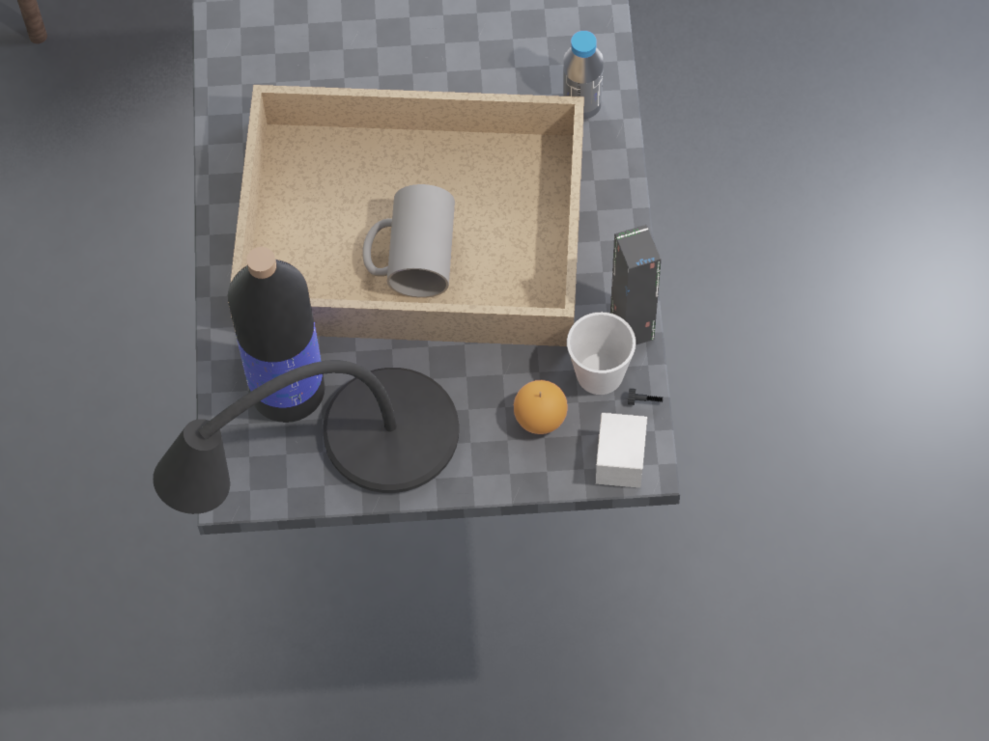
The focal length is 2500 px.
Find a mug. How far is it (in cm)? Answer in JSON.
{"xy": [416, 241], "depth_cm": 292.9}
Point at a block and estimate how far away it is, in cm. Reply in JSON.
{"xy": [621, 450], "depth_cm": 282.9}
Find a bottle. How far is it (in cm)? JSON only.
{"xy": [275, 333], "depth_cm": 271.2}
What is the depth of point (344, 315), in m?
2.911
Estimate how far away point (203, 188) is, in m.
3.055
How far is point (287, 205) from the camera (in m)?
3.039
